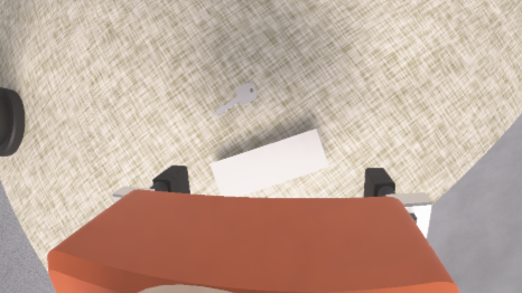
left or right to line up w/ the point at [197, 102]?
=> left
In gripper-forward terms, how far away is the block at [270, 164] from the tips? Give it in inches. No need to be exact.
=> 4 in
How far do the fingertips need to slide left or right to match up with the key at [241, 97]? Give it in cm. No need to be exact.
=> left 5 cm
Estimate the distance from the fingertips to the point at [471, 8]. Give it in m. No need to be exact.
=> 0.32 m
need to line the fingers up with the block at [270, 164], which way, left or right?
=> left
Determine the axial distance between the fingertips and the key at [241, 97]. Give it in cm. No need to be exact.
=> 13 cm
